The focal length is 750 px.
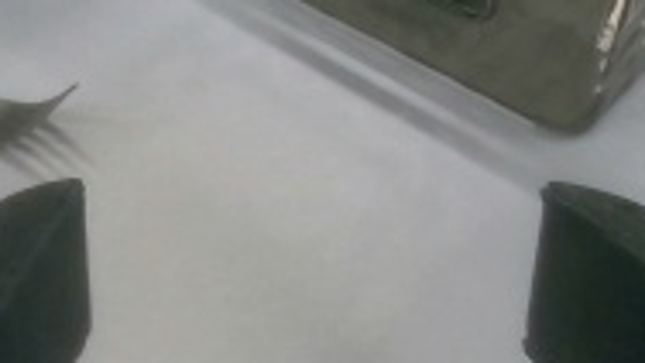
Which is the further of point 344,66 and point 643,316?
point 344,66

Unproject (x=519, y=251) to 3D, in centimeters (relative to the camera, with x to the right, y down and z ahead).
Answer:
(5.5, 2.0, 21.9)

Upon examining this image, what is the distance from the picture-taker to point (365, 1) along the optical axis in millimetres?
267

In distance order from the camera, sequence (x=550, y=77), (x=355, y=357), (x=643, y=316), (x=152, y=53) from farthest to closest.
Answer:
(x=152, y=53) > (x=550, y=77) > (x=355, y=357) > (x=643, y=316)

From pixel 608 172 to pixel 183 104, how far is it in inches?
5.58

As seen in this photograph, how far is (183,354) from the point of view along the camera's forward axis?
20.3 centimetres

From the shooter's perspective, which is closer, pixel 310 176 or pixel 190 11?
pixel 310 176

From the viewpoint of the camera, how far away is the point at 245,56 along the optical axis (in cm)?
27.9

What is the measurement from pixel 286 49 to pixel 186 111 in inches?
1.81

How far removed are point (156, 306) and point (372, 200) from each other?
0.07 m

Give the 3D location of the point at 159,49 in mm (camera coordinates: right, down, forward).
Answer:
(-64, -52, 286)

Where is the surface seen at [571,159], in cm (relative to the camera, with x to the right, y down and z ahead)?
(7.6, -0.7, 24.0)

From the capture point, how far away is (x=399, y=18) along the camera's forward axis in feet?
0.85

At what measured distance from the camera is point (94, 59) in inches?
11.19

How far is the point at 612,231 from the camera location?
8.9cm

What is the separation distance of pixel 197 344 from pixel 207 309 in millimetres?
11

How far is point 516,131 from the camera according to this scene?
248 millimetres

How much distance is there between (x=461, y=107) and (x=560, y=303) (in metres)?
0.17

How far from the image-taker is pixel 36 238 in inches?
3.14

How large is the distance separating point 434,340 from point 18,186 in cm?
14.5

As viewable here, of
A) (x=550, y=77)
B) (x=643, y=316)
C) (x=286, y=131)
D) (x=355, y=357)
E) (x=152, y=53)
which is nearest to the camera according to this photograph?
(x=643, y=316)

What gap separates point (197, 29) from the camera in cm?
29.2

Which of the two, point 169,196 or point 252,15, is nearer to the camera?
point 169,196
